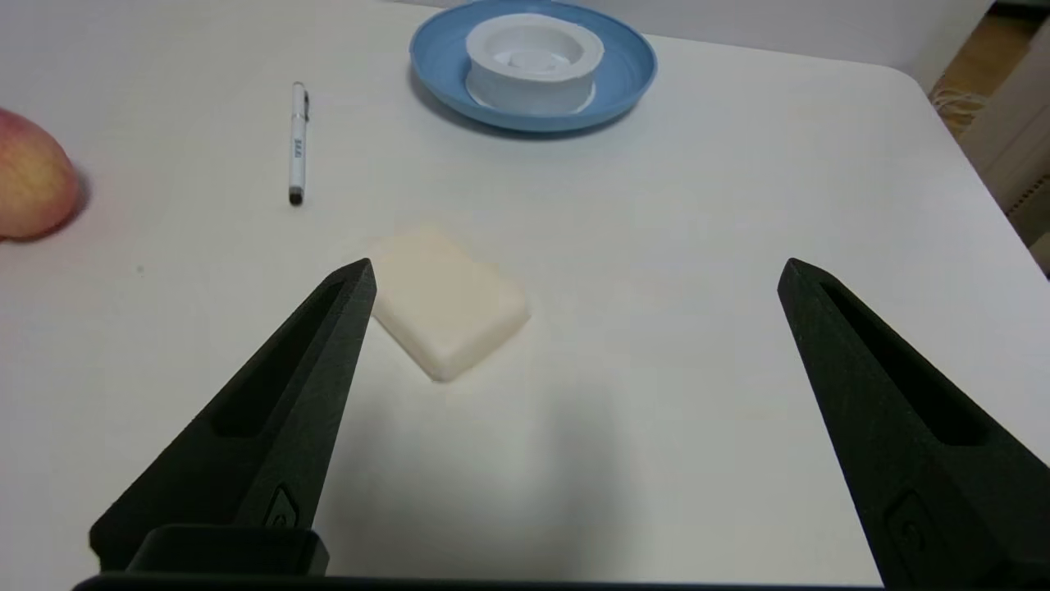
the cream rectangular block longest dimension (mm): 85
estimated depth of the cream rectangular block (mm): 262
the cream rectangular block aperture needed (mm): 57
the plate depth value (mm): 453
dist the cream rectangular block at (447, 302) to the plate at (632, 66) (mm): 305
